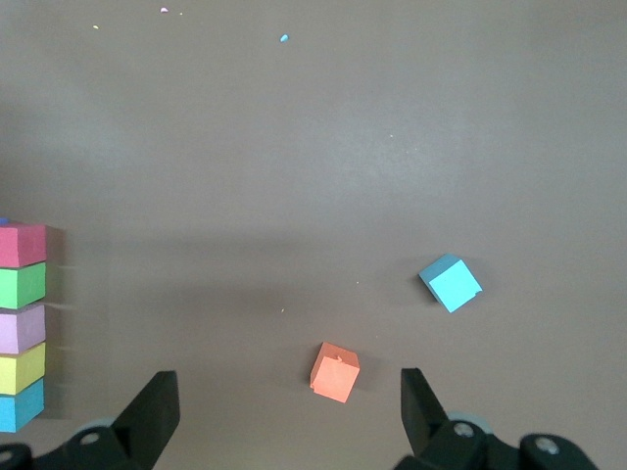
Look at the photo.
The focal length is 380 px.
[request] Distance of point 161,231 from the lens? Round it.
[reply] Approximately 24 inches.
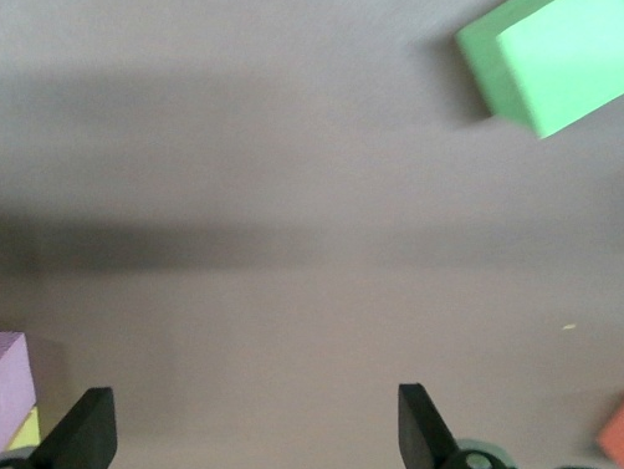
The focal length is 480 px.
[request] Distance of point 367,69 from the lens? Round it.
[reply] Approximately 11 inches.
